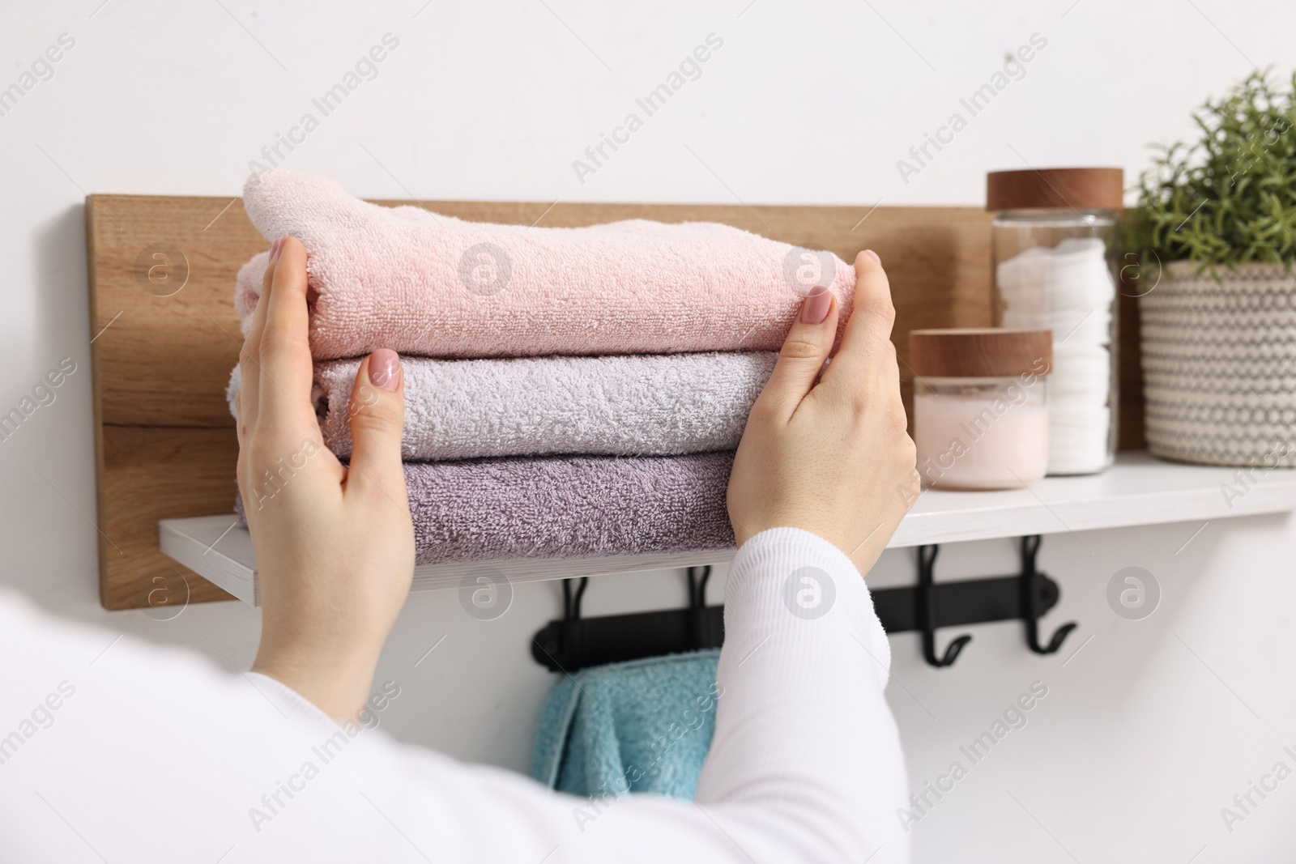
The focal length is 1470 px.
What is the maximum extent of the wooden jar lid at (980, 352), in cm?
9 cm

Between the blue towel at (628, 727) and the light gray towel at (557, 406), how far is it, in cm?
28 cm

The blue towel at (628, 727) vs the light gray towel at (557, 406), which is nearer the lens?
The light gray towel

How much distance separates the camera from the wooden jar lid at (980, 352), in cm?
90 cm

